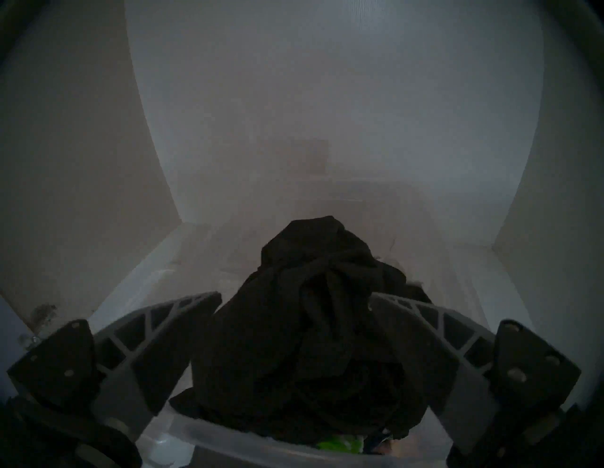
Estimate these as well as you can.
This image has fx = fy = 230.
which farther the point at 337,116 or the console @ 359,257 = no console in view
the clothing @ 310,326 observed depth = 20.8 centimeters
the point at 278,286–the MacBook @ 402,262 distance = not in frame
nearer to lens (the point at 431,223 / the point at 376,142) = the point at 376,142
